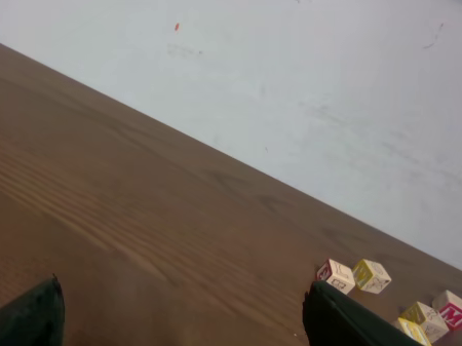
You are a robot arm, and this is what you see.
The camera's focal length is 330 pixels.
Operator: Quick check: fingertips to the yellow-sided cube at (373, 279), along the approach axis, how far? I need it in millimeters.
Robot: 249 mm.
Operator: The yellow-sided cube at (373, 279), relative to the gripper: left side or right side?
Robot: Right.
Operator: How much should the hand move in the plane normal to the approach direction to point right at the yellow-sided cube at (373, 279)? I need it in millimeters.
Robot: Right 237 mm; down 226 mm.
